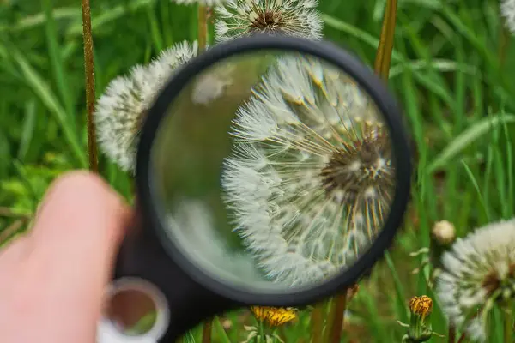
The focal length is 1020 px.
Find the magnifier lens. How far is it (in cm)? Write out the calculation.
Position in the image: (272, 171)
Edge pixels: (155, 203), (389, 140)
Apparent size = √((389 − 155)² + (203 − 140)²) = 242 px
True size ≈ 6.0 cm
Distance from the camera = focal length × true size / apparent size = 1020 × 6.0 / 242 = 25.3 cm
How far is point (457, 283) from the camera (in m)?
0.27
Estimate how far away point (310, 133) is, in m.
0.26
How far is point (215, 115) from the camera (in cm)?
25.5
